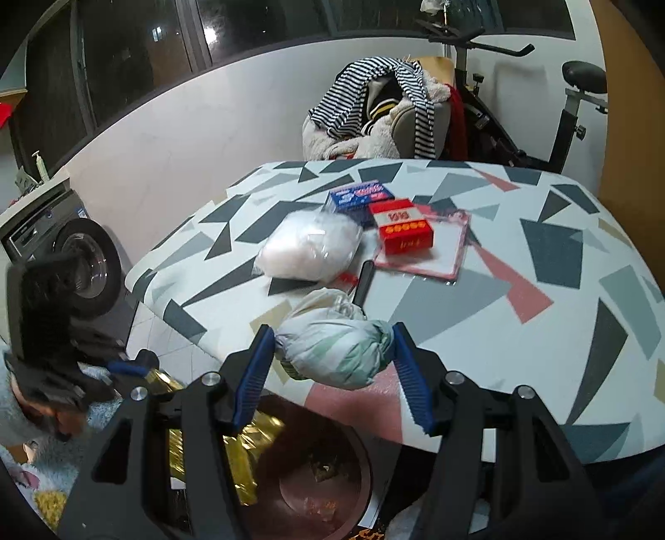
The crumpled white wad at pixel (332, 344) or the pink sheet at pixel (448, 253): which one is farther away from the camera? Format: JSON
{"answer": "pink sheet"}

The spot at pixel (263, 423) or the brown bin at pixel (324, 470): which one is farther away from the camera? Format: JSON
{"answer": "brown bin at pixel (324, 470)"}

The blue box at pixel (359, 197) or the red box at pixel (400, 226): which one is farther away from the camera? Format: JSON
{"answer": "blue box"}

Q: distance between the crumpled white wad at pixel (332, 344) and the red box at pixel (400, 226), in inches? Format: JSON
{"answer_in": 8.0}

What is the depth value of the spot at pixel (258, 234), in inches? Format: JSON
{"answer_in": 16.7}

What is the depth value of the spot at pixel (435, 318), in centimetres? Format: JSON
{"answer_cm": 21.9}

